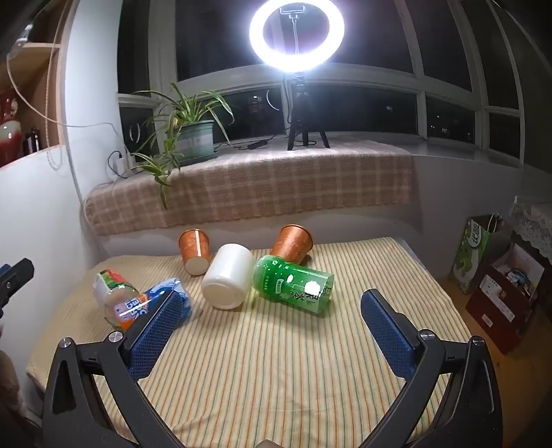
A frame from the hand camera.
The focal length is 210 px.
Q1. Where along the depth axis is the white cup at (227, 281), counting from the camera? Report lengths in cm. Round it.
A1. 30 cm

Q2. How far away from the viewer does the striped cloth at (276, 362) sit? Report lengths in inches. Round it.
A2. 9 in

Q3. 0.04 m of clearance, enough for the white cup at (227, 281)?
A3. no

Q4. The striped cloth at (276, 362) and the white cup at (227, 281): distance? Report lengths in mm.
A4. 133 mm

